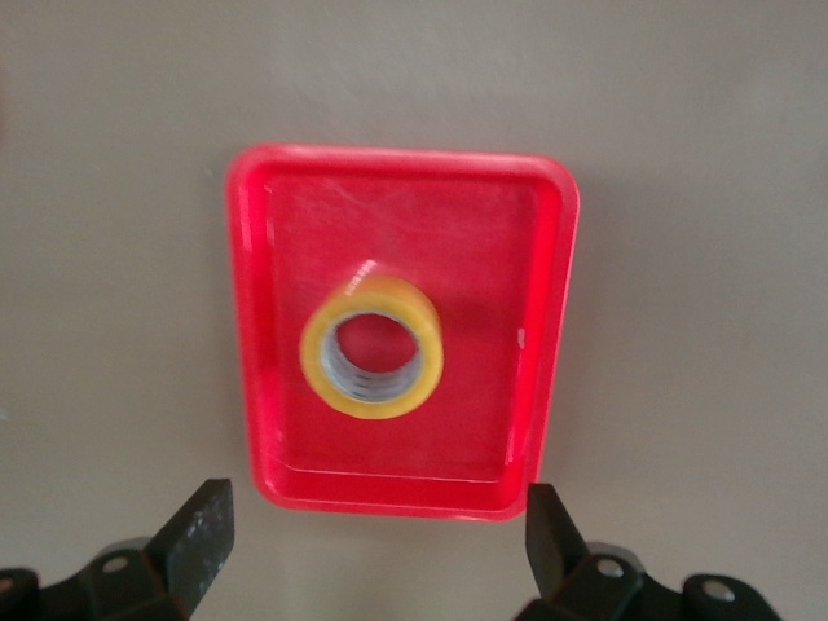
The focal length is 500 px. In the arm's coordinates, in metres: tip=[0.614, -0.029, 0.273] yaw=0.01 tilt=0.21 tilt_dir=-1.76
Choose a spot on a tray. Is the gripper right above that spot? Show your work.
Tray: at (388, 157)
Going straight down, the gripper lands at: (414, 278)
Offset right in the picture ~ -0.017 m
Offset up in the picture ~ 0.100 m
Picture right, in the arm's axes = (cos(yaw), sin(yaw)) = (cos(0.01), sin(0.01)) = (1.000, 0.010)
Picture up, in the arm's axes = (-sin(yaw), cos(yaw)) = (-0.010, 1.000)
Move = offset right * picture right + offset up * picture up = -0.017 * (1.000, 0.010) + 0.100 * (-0.010, 1.000) = (-0.018, 0.100) m
Target = tip + move = (0.614, -0.029) + (-0.018, 0.100) = (0.596, 0.071) m
Distance to move = sqrt((-0.018)**2 + 0.100**2) = 0.102 m
Lined up (within 0.02 m)? 0.102 >= 0.02, so no
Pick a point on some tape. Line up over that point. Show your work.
Tape: at (371, 348)
Going straight down, the gripper lands at: (414, 278)
Offset right in the picture ~ -0.040 m
Offset up in the picture ~ -0.066 m
Picture right, in the arm's axes = (cos(yaw), sin(yaw)) = (cos(0.01), sin(0.01)) = (1.000, 0.010)
Picture up, in the arm's axes = (-sin(yaw), cos(yaw)) = (-0.010, 1.000)
Move = offset right * picture right + offset up * picture up = -0.040 * (1.000, 0.010) + (-0.066) * (-0.010, 1.000) = (-0.039, -0.066) m
Target = tip + move = (0.614, -0.029) + (-0.039, -0.066) = (0.575, -0.095) m
Distance to move = sqrt((-0.039)**2 + (-0.066)**2) = 0.077 m
Lined up to begin with (within 0.02 m)? 0.077 >= 0.02, so no
